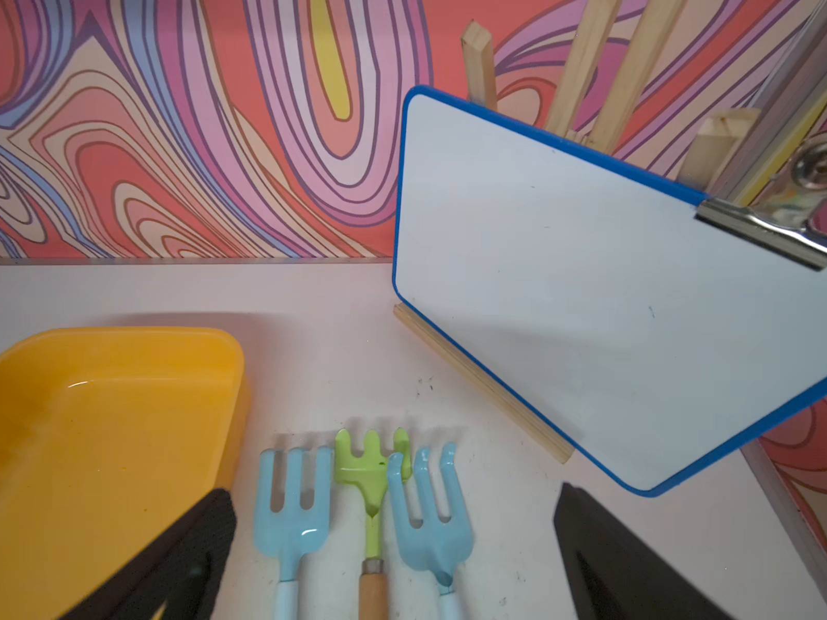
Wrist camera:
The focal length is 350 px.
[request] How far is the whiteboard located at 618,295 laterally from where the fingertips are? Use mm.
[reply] 136 mm right
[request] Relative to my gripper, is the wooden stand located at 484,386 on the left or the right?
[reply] right
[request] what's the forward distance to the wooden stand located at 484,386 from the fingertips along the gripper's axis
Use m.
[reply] 0.210 m
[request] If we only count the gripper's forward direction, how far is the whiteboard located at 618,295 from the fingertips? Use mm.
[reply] 138 mm
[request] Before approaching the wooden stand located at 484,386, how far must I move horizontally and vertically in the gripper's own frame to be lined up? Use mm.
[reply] 80 mm right; 127 mm down
